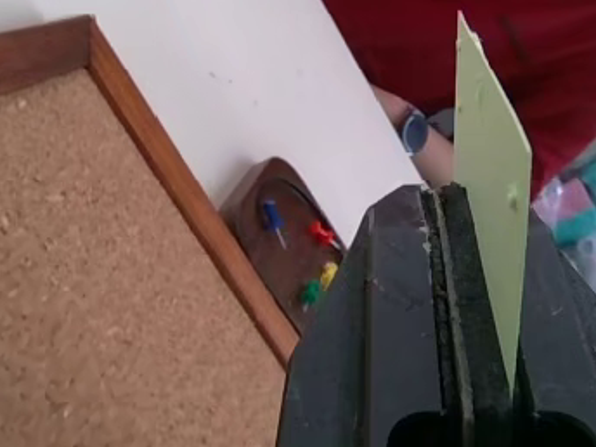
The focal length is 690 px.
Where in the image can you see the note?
[491,127]

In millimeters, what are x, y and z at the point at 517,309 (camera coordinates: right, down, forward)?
(20, 8, 61)

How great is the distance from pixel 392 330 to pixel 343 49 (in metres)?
0.665

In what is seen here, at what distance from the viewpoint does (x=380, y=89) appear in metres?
0.771

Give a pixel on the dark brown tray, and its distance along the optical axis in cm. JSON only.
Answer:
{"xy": [260, 191], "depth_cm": 31.7}

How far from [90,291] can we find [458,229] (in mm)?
147

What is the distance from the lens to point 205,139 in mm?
308

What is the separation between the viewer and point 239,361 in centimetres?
25.0

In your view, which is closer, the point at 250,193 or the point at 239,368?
the point at 239,368

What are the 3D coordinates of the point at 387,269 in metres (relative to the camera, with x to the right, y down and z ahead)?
(0.009, 0.005, 0.072)

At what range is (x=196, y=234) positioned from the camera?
0.259 m

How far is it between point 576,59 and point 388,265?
79.0 cm

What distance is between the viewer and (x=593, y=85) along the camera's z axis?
77.9 centimetres

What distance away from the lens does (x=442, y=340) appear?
66mm

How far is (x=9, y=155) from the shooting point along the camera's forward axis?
7.77 inches

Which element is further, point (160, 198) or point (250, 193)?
point (250, 193)

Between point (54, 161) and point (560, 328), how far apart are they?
0.585 ft

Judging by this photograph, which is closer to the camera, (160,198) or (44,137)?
(44,137)

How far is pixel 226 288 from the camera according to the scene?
0.857 ft
